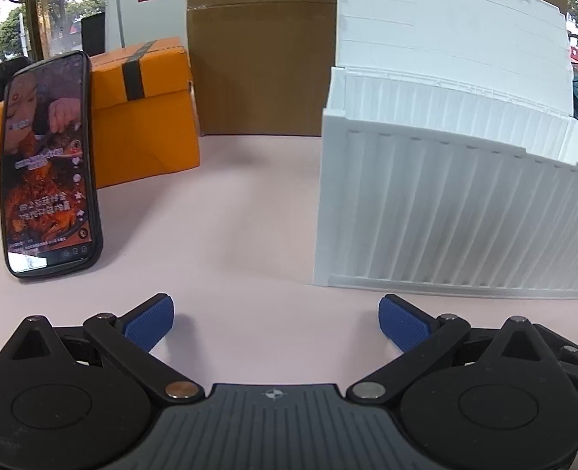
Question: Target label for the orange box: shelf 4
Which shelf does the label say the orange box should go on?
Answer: The label says the orange box should go on shelf 4.

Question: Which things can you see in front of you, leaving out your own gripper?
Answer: Phone, orange box, brown box, white ribbed container, table

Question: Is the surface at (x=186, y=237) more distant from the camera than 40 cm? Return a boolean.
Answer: false

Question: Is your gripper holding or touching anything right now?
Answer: No, my gripper is open and there is nothing between its fingers.

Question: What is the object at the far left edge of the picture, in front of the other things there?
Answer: A black smartphone

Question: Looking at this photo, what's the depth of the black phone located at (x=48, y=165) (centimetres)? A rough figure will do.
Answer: Around 17 cm.

